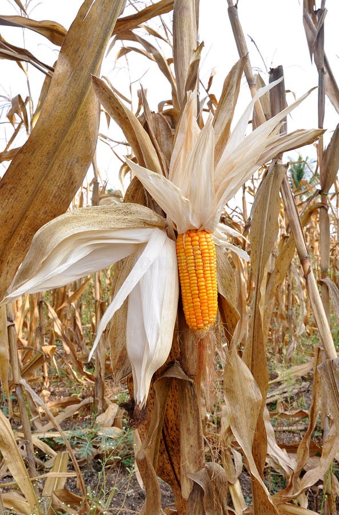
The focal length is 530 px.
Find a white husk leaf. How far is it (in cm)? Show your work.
Position in the image: (152, 319)
Edges: (136, 403), (167, 238)
Apparent size = sqrt((167 - 136)^2 + (403 - 238)^2) = 168 px
Real size: about 21.5 cm
Distance from the camera = focal length * real size / apparent size = 530 * 21.5 / 168 = 67.8 cm
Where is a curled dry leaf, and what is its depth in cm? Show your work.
Position in the image: (243, 411)
Edges: (231, 346), (264, 512)
Apparent size = sqrt((264 - 231)^2 + (512 - 346)^2) = 169 px
Real size: about 25.6 cm
Distance from the camera = focal length * real size / apparent size = 530 * 25.6 / 169 = 80.3 cm
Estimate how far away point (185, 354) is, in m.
0.753
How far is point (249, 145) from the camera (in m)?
0.709
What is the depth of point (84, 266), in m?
0.697
